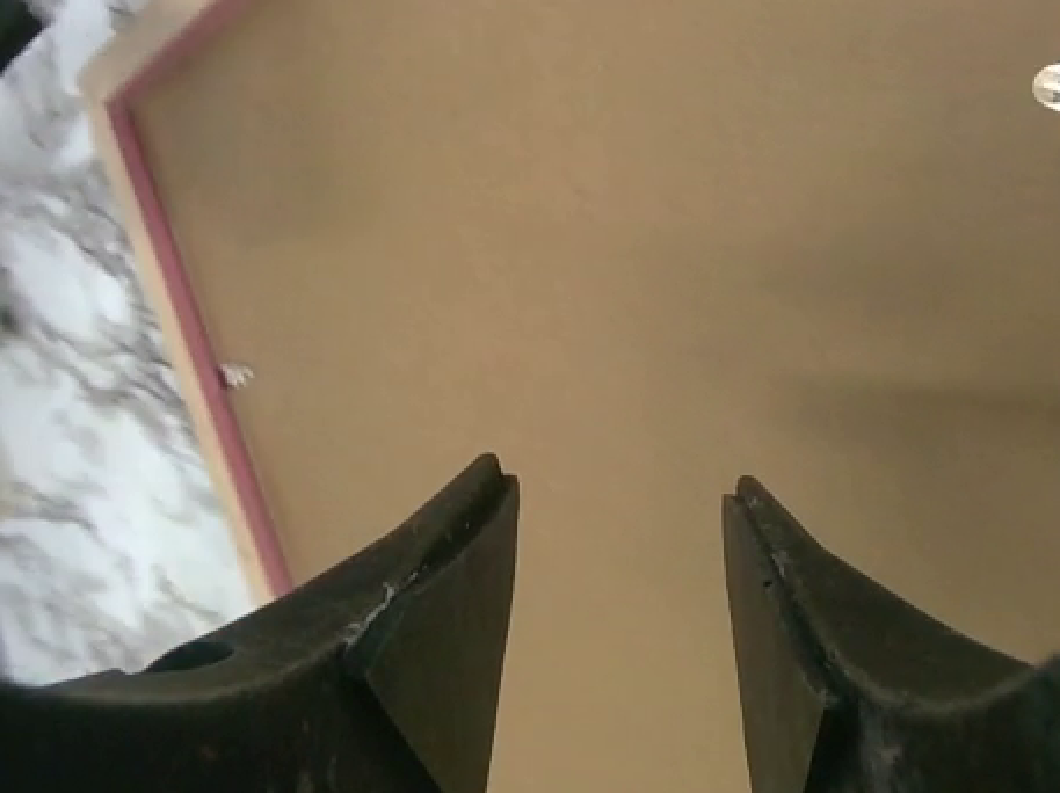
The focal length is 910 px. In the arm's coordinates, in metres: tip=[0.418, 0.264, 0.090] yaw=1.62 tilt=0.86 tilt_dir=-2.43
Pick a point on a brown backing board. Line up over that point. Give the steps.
Brown backing board: at (641, 175)
Where the gripper would land: (802, 408)
Gap right in the picture ≈ -0.041 m
Gap up in the picture ≈ 0.051 m
Picture right, in the arm's axes = (cos(yaw), sin(yaw)) = (cos(1.62), sin(1.62)) = (-0.049, 0.999)
Picture up, in the arm's axes = (-sin(yaw), cos(yaw)) = (-0.999, -0.049)
Move = gap right × picture right + gap up × picture up = -0.041 × (-0.049, 0.999) + 0.051 × (-0.999, -0.049) = (-0.049, -0.043) m
Target = tip + move = (0.418, 0.264) + (-0.049, -0.043) = (0.369, 0.221) m
Length of the move = √((-0.049)² + (-0.043)²) = 0.065 m
Lined up before moving (within 0.02 m)? 0.065 ≥ 0.02, so no
